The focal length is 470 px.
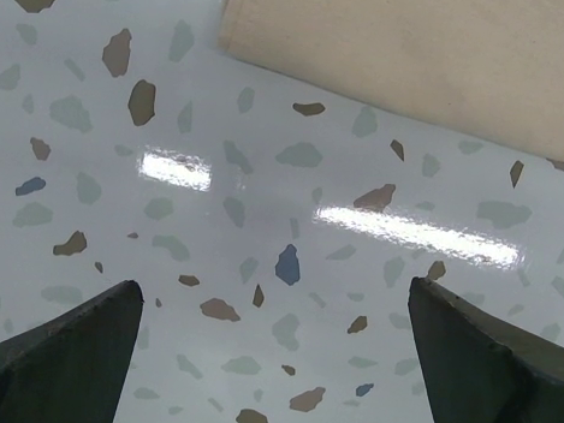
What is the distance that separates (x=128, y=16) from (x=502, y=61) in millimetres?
162

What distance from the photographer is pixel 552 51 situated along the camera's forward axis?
0.620 feet

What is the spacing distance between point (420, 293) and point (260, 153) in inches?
4.30

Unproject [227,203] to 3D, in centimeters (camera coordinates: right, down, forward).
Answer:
(-2.6, -0.4, 22.6)

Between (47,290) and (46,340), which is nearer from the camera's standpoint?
(46,340)

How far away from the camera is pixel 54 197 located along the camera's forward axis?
0.229 meters

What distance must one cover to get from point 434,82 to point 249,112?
83mm

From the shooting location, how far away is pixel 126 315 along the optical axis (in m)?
0.137

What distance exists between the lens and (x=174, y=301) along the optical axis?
243mm

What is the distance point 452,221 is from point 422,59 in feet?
0.255

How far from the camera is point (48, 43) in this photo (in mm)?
207

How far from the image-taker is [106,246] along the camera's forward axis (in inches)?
9.28

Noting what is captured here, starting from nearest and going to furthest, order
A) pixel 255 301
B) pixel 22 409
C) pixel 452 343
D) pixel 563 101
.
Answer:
pixel 22 409 → pixel 452 343 → pixel 563 101 → pixel 255 301

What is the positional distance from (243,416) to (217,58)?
7.54 inches

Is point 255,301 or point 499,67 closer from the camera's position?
point 499,67

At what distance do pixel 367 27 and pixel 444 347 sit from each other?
141mm

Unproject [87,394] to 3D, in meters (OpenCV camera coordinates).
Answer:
(-0.045, 0.043, 0.110)

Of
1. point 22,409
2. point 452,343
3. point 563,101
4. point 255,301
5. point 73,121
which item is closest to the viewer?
point 22,409

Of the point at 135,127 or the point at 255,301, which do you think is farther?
the point at 255,301

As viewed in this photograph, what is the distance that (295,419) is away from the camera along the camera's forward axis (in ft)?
0.865

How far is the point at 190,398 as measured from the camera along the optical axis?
10.32 inches

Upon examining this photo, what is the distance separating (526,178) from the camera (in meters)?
0.215

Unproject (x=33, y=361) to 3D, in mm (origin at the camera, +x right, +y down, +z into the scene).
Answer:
(-46, 28, 88)
